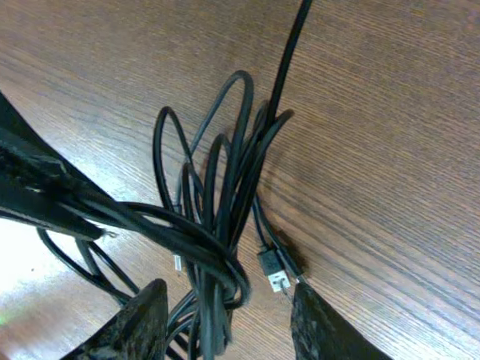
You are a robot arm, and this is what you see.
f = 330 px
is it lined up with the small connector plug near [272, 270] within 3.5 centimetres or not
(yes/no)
No
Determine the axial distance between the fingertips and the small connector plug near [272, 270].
10.9 centimetres
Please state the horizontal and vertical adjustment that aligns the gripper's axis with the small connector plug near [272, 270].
2.8 centimetres to the right, 8.2 centimetres down
